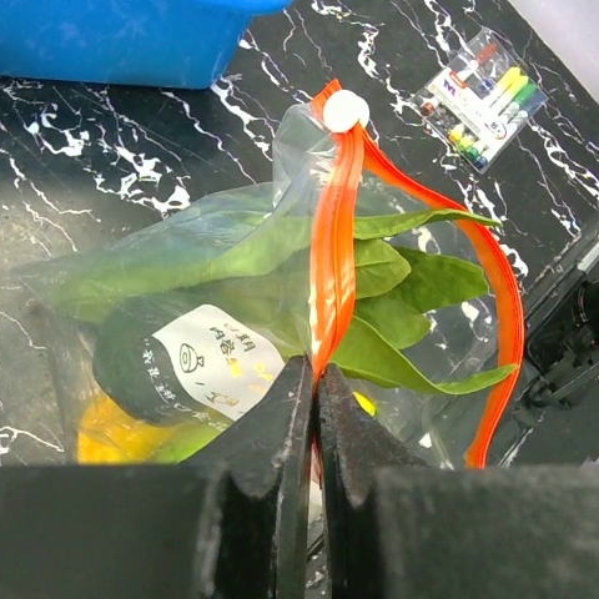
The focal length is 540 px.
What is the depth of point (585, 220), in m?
0.56
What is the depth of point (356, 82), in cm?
50.6
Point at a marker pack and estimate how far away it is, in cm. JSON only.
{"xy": [484, 96], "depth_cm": 55.1}
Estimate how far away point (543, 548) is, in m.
0.03
